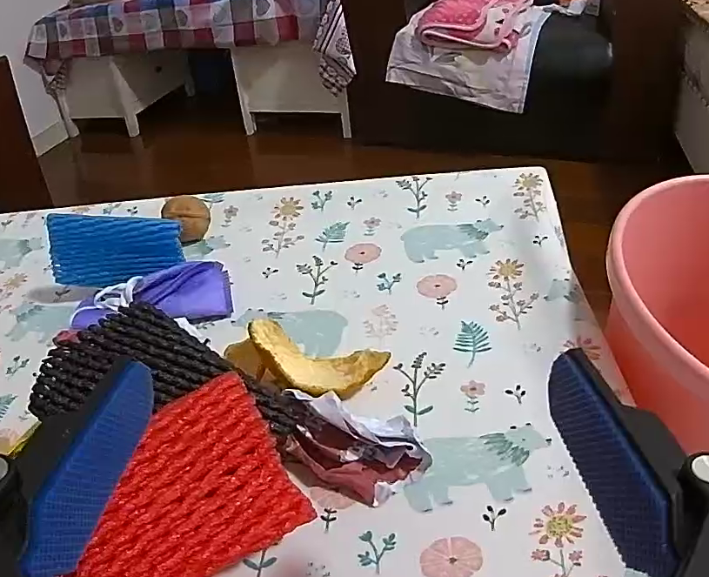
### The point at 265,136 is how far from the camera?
1.72 meters.

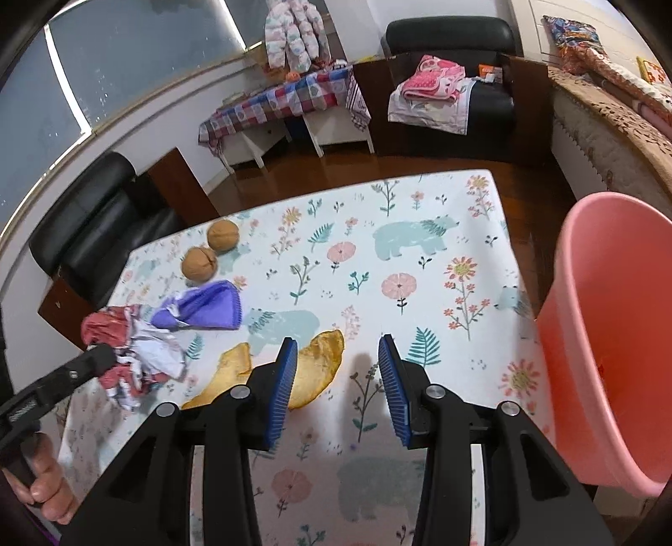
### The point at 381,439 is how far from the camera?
0.11 meters.

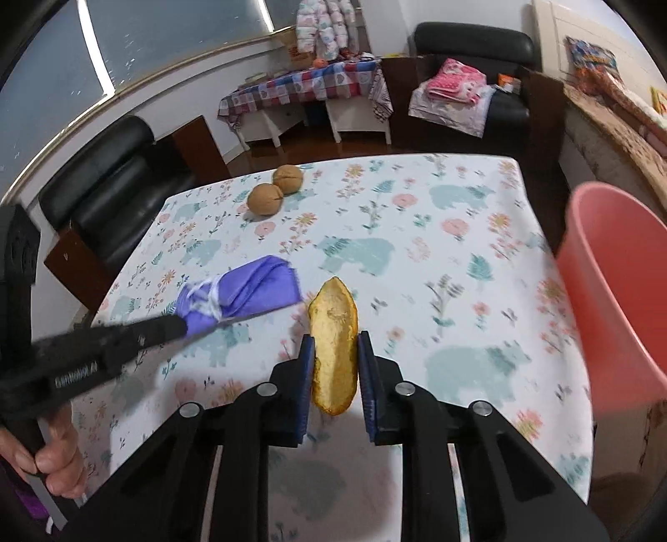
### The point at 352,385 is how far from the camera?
0.10 meters.

